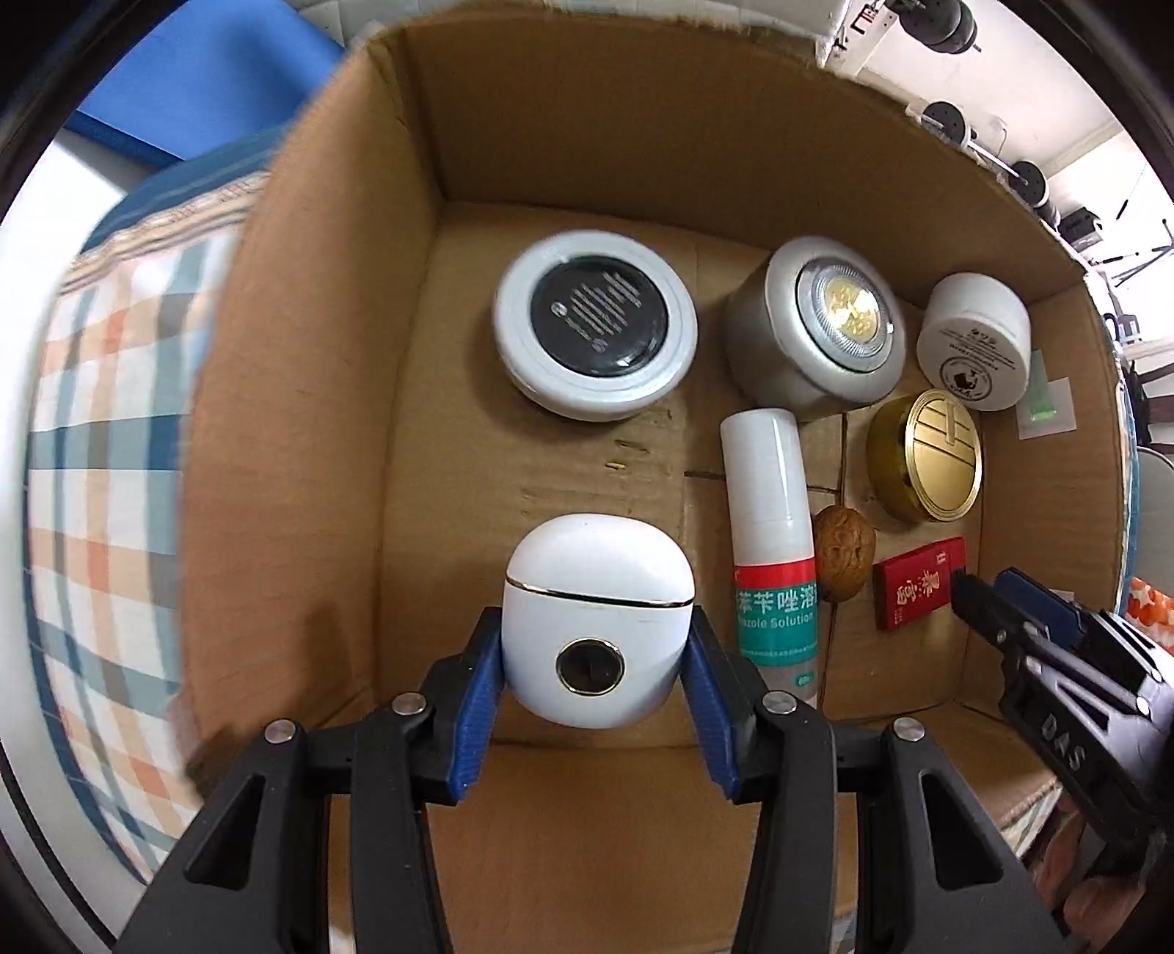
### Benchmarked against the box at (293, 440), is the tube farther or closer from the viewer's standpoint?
farther

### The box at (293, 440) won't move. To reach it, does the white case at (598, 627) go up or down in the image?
up

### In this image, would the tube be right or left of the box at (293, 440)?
right

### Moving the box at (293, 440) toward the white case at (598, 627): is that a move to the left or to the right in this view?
right

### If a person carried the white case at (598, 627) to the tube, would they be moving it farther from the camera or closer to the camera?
farther

